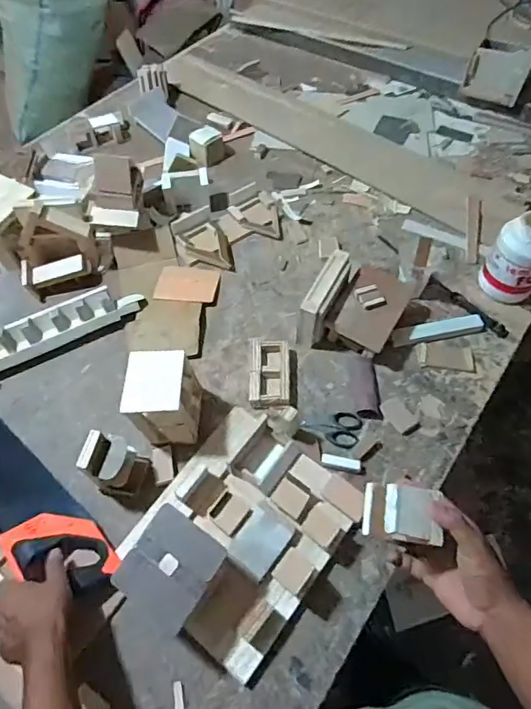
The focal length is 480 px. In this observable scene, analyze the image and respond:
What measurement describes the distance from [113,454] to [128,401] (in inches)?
3.01

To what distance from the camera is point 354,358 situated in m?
0.838

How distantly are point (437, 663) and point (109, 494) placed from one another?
0.965m

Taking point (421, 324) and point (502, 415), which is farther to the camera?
point (502, 415)

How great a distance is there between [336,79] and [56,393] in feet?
3.722

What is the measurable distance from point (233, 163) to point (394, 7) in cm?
117.2

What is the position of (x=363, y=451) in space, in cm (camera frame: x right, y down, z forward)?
(15.1, 14.8, 77.1)

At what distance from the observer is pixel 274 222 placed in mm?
1009

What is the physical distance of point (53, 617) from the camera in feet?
1.832

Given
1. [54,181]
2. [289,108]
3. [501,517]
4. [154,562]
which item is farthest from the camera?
[501,517]

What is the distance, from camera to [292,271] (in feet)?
3.132

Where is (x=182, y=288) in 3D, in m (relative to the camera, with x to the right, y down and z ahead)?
(-0.163, -0.132, 0.935)

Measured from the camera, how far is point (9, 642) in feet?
1.844

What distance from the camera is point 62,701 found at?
19.46 inches

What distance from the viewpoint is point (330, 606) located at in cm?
66.4

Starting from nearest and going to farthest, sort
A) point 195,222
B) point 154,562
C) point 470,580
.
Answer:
point 470,580, point 154,562, point 195,222

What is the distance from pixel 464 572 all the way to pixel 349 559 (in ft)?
0.679

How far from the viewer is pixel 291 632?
650 millimetres

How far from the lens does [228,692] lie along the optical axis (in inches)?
24.47

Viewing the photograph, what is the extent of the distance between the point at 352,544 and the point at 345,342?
320 millimetres

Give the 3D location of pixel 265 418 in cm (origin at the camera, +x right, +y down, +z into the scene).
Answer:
(0.0, 9.6, 76.4)

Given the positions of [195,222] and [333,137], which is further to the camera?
[333,137]

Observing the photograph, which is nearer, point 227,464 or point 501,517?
point 227,464
